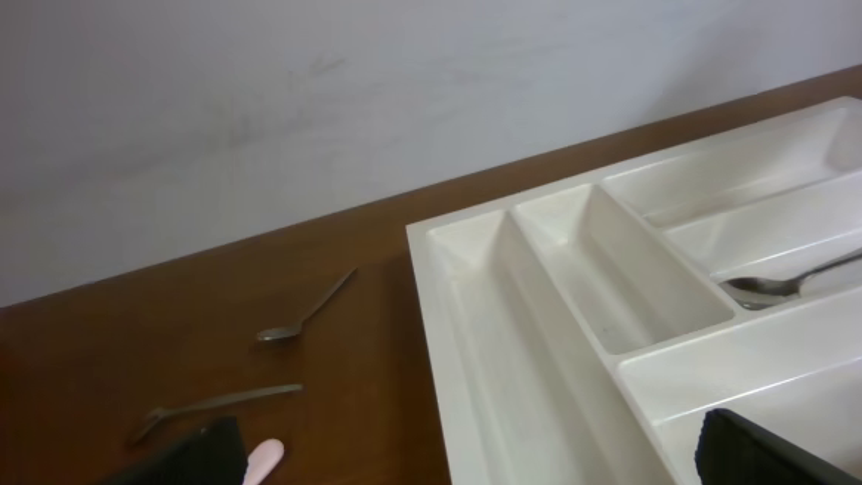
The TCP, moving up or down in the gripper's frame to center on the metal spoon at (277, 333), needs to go 17 cm down.
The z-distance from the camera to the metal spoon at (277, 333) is 42 cm.
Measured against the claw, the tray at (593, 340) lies right.
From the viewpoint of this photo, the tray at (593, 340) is 27 cm away.
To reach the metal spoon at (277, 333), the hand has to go left.
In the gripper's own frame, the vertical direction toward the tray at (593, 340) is down.
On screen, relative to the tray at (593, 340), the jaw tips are lower.
